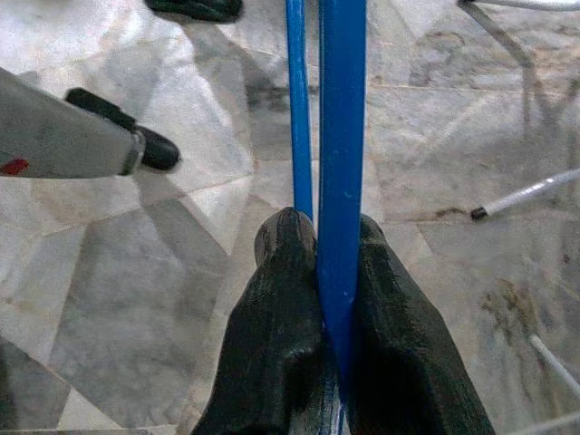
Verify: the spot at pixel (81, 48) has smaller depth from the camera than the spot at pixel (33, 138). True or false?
False.
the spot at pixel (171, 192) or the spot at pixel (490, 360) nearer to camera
spot at pixel (171, 192)
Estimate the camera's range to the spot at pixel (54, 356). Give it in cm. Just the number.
78.4
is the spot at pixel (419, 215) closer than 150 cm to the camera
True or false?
True.
